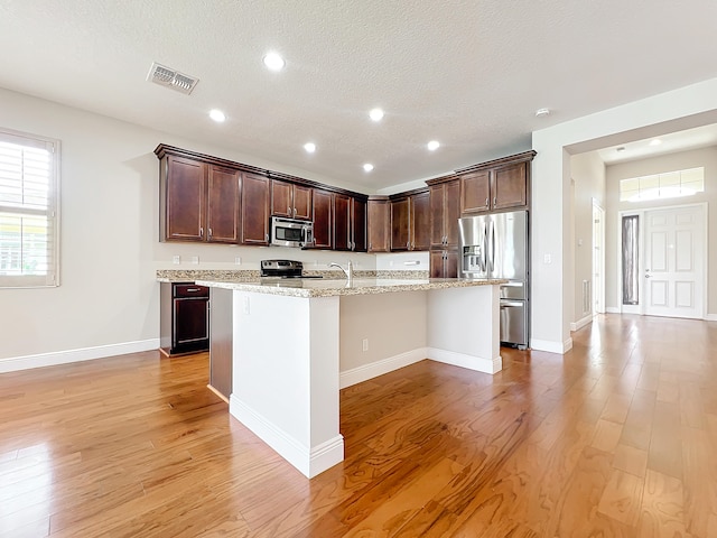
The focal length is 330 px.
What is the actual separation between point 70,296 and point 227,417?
261cm

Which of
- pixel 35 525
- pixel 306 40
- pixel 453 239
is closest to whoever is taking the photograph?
pixel 35 525

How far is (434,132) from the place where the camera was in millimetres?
4035

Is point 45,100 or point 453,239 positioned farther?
point 453,239

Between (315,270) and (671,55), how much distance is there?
484cm

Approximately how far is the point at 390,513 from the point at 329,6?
278cm

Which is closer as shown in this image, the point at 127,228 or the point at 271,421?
the point at 271,421

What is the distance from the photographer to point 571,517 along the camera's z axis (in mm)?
1302

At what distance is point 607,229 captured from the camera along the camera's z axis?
7012 mm

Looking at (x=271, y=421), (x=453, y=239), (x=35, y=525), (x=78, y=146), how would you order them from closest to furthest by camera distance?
(x=35, y=525)
(x=271, y=421)
(x=78, y=146)
(x=453, y=239)

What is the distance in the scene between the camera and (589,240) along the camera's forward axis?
5.91m

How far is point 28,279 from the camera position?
3234mm

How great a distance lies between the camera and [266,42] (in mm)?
2373

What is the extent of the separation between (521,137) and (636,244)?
4.65 m

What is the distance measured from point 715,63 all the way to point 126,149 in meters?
5.69

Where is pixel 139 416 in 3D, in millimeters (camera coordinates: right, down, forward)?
(-1499, 1008, 2227)

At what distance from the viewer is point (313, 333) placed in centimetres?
158

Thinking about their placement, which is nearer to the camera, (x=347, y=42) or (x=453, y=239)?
(x=347, y=42)

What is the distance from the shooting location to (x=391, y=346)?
3113 millimetres

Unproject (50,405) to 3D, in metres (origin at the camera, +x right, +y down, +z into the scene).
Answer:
(-2.26, 1.00, 2.39)

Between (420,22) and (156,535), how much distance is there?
3.07m

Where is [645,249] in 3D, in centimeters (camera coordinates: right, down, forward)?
(583, -40, 661)

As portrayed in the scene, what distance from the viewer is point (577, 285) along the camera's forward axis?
5250 millimetres
